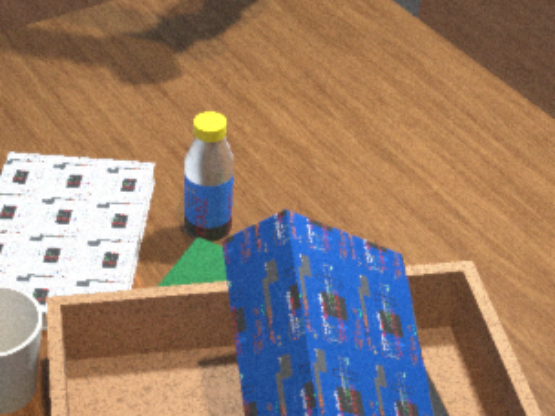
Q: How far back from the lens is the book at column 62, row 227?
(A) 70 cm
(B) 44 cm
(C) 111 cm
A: C
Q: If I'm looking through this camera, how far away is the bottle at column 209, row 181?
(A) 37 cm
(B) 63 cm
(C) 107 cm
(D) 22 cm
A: C
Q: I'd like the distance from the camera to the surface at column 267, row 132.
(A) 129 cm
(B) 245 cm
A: A
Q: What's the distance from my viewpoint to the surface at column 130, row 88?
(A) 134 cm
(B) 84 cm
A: A
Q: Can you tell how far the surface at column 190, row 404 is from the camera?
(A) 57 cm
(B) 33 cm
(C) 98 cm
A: C
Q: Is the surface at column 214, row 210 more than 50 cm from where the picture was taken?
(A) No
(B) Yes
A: B
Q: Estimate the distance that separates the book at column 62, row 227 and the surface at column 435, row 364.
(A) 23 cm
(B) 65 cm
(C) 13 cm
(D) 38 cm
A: D
